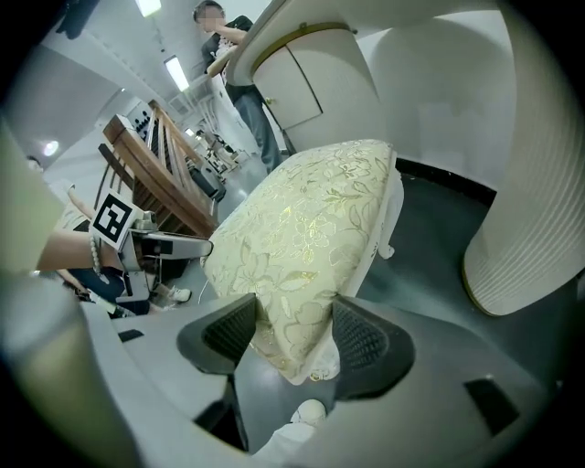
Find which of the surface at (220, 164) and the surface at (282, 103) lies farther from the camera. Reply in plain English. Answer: The surface at (220, 164) is more distant.
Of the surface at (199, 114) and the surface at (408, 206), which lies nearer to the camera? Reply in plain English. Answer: The surface at (408, 206), I think.
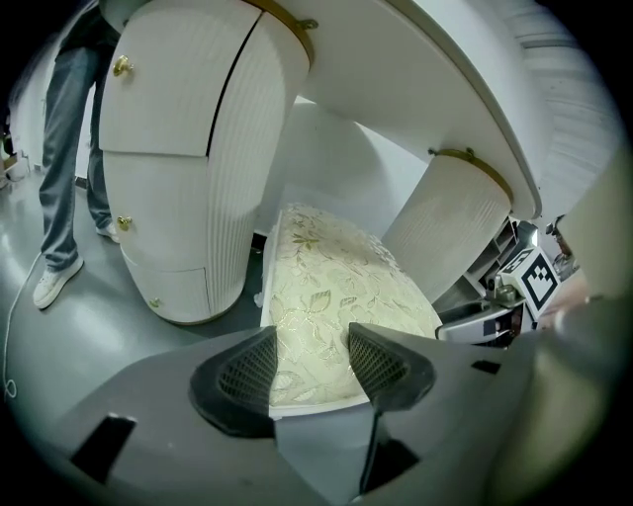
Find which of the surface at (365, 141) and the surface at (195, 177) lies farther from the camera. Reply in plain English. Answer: The surface at (365, 141) is more distant.
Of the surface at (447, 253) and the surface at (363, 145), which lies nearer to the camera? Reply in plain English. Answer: The surface at (447, 253), I think.
